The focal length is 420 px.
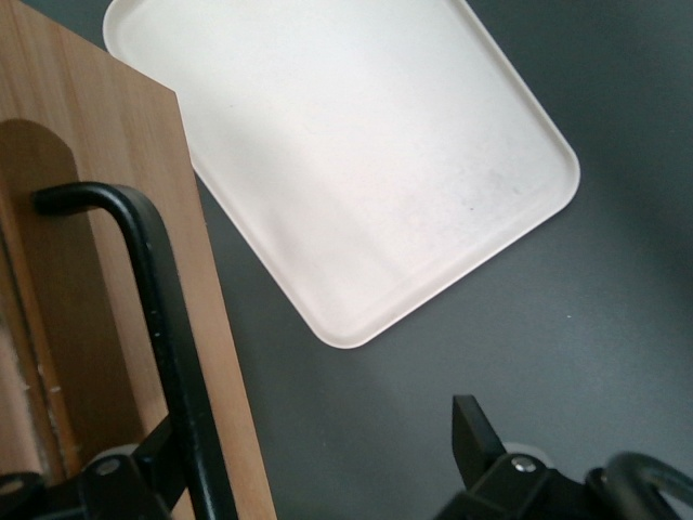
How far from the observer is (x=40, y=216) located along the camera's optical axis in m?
0.122

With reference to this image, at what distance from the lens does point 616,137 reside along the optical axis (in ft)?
1.120

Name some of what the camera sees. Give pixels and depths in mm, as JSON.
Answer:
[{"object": "black bar handle", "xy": [162, 313], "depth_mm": 113}]

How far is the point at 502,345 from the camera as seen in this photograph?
1.228 ft

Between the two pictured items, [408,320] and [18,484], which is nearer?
[18,484]

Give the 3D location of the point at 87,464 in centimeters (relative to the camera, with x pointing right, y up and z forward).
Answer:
(-7.5, -5.8, 11.7)

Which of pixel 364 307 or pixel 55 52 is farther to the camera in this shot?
pixel 364 307

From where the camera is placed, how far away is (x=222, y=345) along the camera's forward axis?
208mm

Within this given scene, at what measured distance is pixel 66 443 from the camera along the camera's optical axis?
0.112 metres

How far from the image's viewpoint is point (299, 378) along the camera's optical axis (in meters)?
0.404

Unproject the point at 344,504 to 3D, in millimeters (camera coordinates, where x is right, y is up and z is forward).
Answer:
(-7, -244, 414)

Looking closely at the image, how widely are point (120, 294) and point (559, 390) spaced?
0.366m

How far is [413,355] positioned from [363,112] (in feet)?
0.735

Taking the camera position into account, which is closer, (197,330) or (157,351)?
(157,351)

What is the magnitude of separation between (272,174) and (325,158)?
0.051 m

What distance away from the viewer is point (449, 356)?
38.2cm

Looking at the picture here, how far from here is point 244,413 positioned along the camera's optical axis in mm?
210

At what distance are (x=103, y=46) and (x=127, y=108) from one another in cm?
28.3
